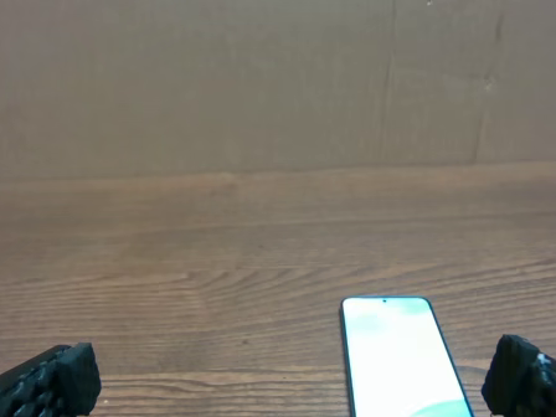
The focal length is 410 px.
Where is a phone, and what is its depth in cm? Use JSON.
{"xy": [408, 402], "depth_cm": 26.9}
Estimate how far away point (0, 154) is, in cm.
61.0
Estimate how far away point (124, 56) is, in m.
0.547
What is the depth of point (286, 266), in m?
0.410
